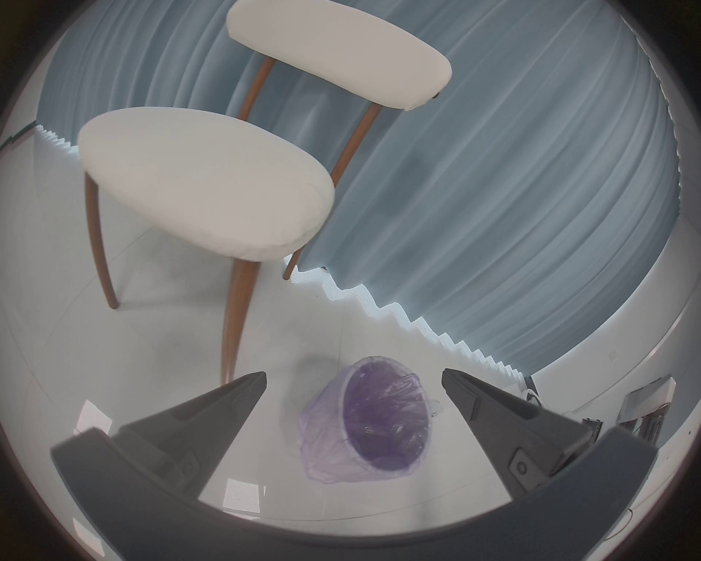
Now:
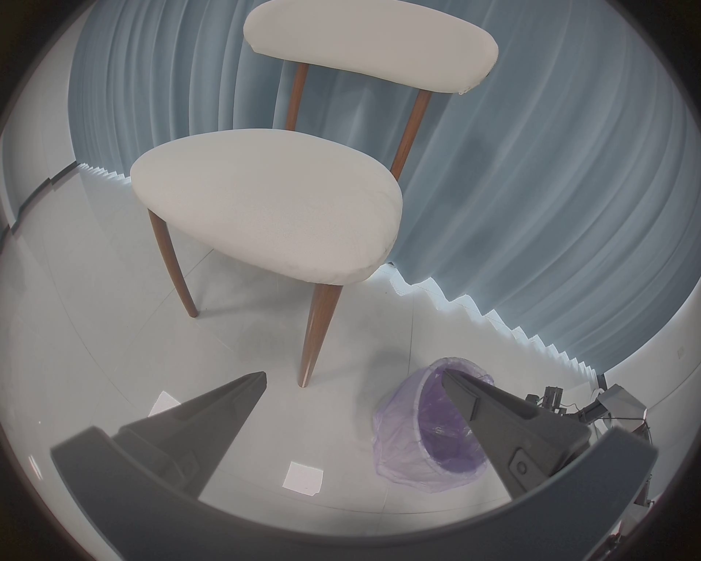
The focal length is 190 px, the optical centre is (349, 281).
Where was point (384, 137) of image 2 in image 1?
[331, 144]
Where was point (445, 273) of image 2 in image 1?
[376, 280]
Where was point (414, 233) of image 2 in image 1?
[348, 239]
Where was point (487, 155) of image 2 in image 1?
[424, 173]
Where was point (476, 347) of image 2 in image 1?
[405, 351]
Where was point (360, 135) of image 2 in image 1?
[308, 137]
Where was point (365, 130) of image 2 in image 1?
[314, 133]
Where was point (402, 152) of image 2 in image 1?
[345, 158]
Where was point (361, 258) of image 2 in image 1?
[275, 236]
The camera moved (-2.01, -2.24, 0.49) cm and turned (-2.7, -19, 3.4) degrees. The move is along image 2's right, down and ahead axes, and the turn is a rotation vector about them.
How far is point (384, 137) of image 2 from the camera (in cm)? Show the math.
Same point in image 1: (331, 144)
Lens distortion: too large to triangulate
Depth by eye ≈ 45.8 cm
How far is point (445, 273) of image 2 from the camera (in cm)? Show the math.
Same point in image 1: (376, 280)
Lens distortion: small
Corrected for the turn = (376, 280) rotated by (2.7, 19, -3.4) degrees = (446, 267)
Parallax in y = 267 − 273 = -6 px, too small to triangulate
Depth by eye ≈ 73.3 cm
